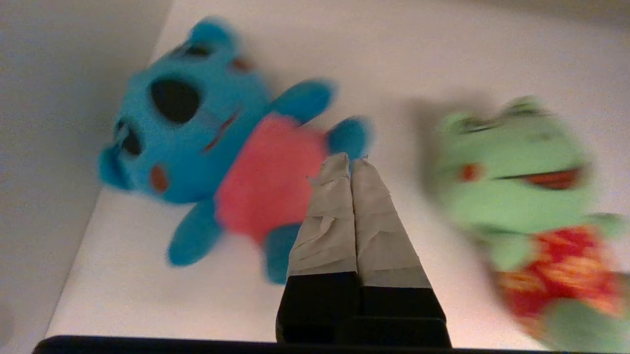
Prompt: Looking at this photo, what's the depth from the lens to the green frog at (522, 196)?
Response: 20.3 centimeters

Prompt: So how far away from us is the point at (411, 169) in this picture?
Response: 27.2 centimeters

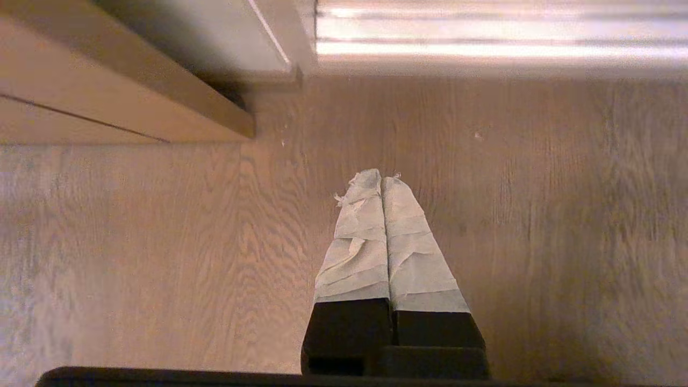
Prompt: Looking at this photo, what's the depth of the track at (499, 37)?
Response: 54.2 centimeters

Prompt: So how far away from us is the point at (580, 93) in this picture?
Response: 60.3 centimeters

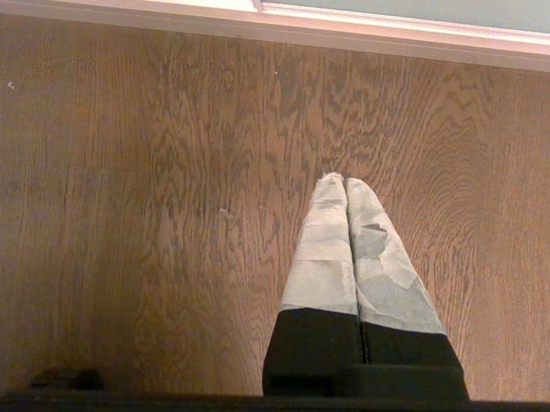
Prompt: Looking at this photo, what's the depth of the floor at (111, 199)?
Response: 58.1 centimeters

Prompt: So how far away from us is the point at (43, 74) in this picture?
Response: 58.5 centimeters

